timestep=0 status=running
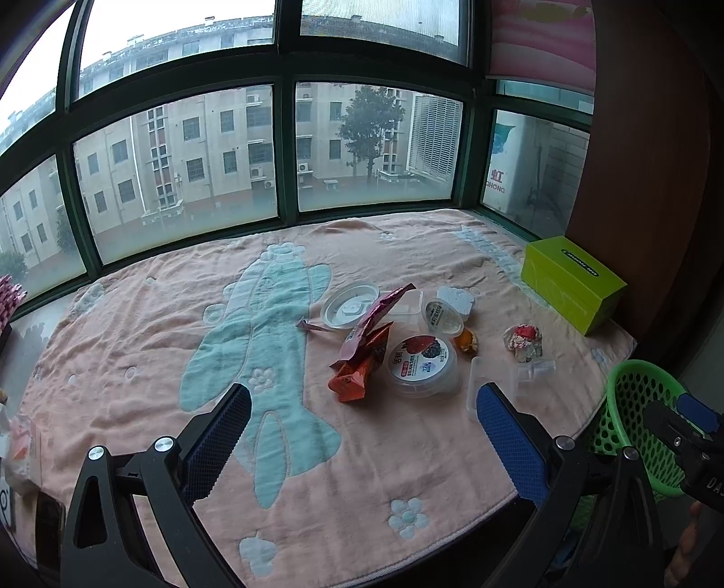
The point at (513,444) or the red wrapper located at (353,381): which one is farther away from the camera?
When the point at (513,444) and the red wrapper located at (353,381) are compared by camera distance, the farther is the red wrapper located at (353,381).
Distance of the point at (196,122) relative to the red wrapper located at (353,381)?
The vector from the red wrapper located at (353,381) to the point at (196,122) has a length of 0.683 m.
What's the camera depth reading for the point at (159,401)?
Along the camera's viewing axis, the point at (159,401) is 0.282 m out.
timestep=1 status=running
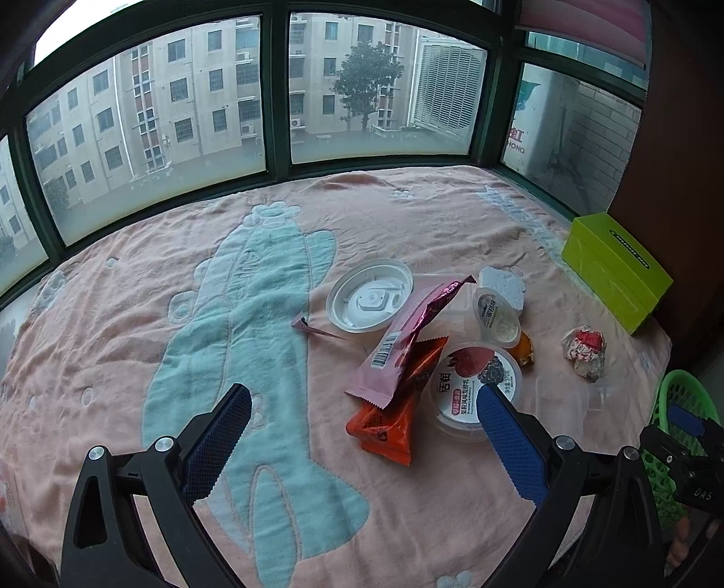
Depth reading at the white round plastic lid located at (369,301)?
The range from the camera to the white round plastic lid located at (369,301) is 0.290 m.
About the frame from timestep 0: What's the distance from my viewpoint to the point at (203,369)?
The camera is separated from the point at (203,369) by 0.332 m.
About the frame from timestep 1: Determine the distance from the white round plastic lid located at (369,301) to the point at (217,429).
Measured in 3D, the distance from the white round plastic lid located at (369,301) to the point at (217,429) is 0.224 m.
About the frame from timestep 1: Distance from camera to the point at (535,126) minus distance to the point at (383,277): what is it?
The distance from the camera to the point at (535,126) exceeds that to the point at (383,277) by 0.395 m.
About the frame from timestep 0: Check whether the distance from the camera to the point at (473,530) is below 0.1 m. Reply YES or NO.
NO
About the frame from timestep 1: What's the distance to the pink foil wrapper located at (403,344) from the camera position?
The camera's distance to the pink foil wrapper located at (403,344) comes out to 0.195 m.
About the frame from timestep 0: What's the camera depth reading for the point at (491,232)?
From the lens, the point at (491,232) is about 0.746 m away.
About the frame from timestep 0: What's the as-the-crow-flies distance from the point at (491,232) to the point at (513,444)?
A straight line from the point at (491,232) to the point at (513,444) would be 0.797 m long.
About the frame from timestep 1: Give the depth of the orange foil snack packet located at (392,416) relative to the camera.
Seen from the camera, the orange foil snack packet located at (392,416) lies at a depth of 0.179 m.
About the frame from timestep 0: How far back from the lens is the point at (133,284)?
The point at (133,284) lies at roughly 0.482 m from the camera.
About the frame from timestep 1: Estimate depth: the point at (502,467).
Along the camera's viewing axis, the point at (502,467) is 0.190 m out.
